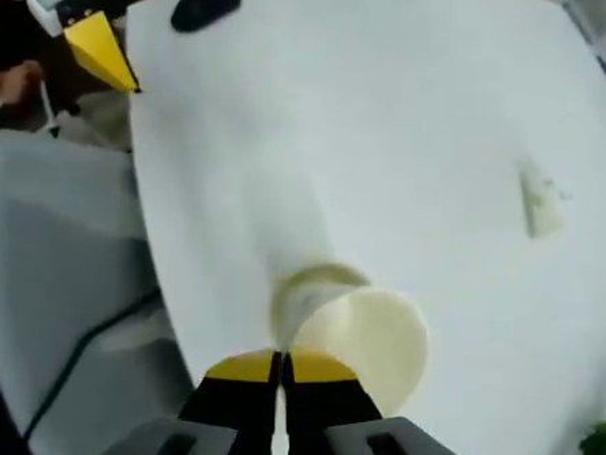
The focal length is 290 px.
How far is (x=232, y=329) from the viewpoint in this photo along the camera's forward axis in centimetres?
26.4

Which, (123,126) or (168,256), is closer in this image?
(168,256)

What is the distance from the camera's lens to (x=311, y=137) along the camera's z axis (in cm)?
29.1

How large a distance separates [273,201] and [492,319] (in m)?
0.29

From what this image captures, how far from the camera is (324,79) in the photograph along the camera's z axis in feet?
0.99

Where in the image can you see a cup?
(373, 342)

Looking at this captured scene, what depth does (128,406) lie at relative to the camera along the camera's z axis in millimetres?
215

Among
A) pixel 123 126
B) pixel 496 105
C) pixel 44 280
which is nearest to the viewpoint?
pixel 44 280

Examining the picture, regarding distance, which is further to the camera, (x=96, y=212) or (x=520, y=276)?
(x=520, y=276)

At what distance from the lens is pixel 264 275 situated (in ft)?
0.89

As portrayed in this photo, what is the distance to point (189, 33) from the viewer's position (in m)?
0.30

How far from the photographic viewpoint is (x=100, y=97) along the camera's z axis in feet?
3.07

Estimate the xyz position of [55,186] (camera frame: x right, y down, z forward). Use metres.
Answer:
(-0.224, -0.037, 0.190)

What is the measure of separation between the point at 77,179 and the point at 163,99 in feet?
0.45

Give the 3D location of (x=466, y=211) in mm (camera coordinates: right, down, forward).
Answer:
(189, -18, 297)

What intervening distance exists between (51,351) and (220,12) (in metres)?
0.43

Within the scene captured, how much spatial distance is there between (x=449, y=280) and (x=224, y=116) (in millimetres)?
303

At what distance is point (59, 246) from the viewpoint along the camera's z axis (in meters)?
0.19
